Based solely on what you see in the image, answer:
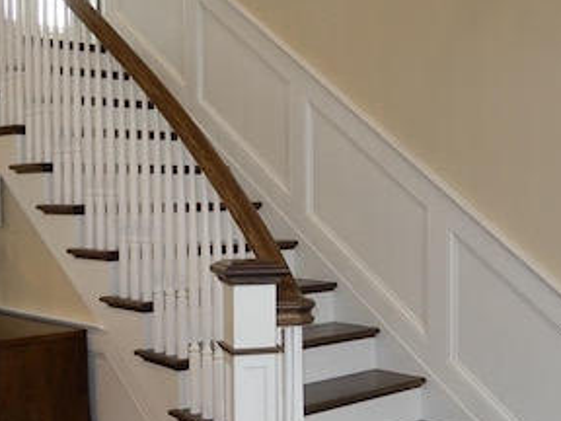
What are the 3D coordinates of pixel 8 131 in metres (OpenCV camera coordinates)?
(-1.27, -0.37, 3.98)

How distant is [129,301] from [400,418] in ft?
3.92

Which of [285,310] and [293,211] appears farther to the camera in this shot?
[293,211]

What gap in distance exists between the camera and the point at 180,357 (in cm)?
305

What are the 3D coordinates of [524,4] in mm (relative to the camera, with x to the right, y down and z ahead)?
(911, -767, 3334)

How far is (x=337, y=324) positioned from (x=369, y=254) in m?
0.35

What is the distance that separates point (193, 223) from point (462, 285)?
3.61 feet

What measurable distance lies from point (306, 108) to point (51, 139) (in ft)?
3.88

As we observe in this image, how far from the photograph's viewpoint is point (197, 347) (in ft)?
9.74

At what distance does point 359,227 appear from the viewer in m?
3.84

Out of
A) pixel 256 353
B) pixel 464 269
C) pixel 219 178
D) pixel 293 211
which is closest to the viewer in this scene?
pixel 256 353

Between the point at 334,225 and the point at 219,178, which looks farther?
the point at 334,225

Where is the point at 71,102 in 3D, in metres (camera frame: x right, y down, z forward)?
(-0.96, -0.49, 3.91)

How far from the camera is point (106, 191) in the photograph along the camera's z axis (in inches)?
141

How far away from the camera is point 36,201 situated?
3.85m

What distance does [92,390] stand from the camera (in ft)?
11.6

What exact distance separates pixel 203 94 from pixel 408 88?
1.28 m

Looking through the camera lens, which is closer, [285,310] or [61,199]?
[285,310]

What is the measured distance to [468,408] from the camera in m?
3.45

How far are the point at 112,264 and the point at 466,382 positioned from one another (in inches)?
58.5

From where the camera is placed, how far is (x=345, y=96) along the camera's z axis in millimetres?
3919

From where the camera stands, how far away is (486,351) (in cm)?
339

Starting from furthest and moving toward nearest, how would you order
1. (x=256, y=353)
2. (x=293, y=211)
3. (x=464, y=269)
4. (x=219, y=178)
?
(x=293, y=211)
(x=464, y=269)
(x=219, y=178)
(x=256, y=353)
